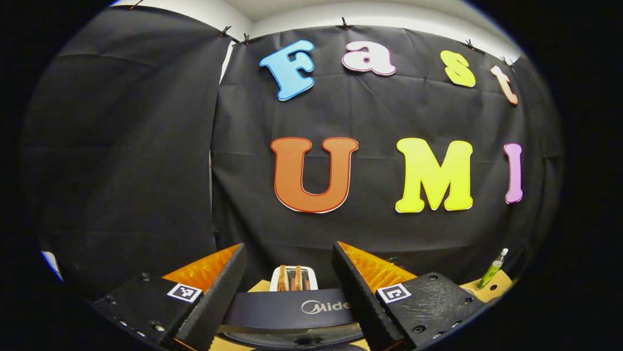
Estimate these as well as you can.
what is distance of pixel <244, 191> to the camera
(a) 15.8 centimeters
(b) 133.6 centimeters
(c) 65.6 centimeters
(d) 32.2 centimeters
(c)

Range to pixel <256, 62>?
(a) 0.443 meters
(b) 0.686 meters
(b)

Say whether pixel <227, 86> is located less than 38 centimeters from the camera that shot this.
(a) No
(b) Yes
(a)

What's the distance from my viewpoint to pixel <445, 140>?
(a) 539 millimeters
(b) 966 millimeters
(a)

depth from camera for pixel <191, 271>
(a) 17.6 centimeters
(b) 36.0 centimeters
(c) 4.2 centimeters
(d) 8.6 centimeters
(d)

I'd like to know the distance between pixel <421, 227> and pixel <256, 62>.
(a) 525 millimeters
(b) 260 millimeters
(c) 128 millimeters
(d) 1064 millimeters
(d)

